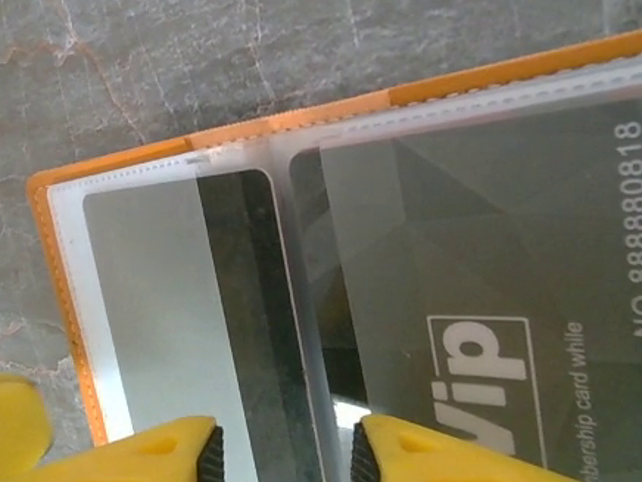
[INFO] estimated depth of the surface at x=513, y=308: 8.4cm.
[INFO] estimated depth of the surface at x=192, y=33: 11.3cm.
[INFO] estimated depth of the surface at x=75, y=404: 17.4cm.
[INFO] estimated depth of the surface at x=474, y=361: 8.9cm.
